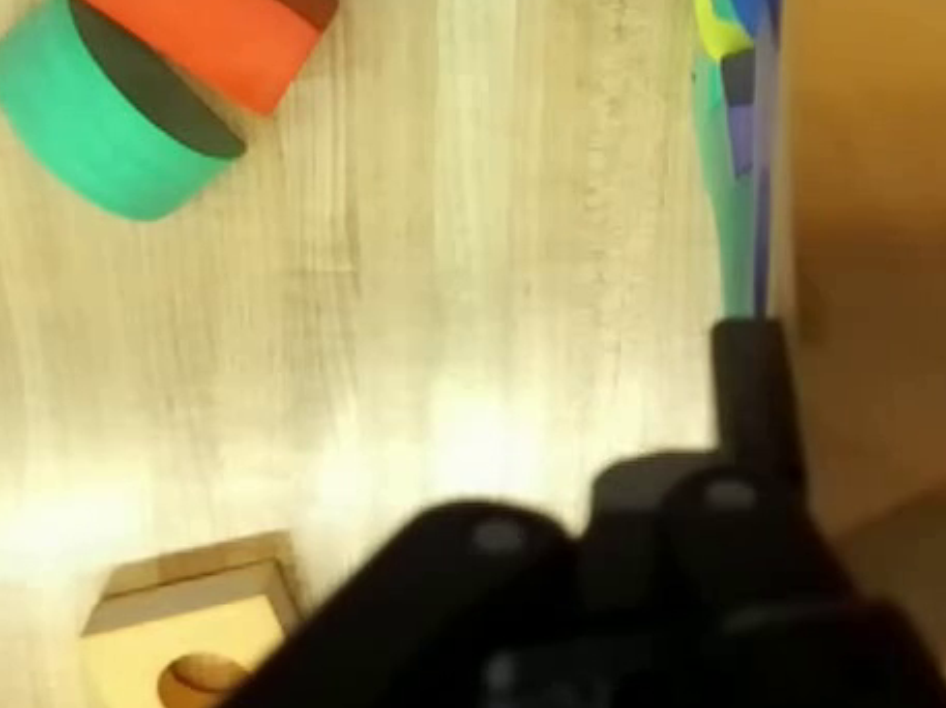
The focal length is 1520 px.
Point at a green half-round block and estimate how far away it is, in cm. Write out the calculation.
Pixel: (112, 119)
Edge pixels: (16, 25), (189, 198)
Span in the image = √((189 − 16)² + (198 − 25)²) = 245 px
Physical span ≈ 7.5 cm
Depth = focal length × physical span / span in the image = 1520 × 7.5 / 245 = 46.5 cm
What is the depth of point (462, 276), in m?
0.552
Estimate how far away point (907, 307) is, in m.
0.151
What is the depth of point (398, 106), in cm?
52.3
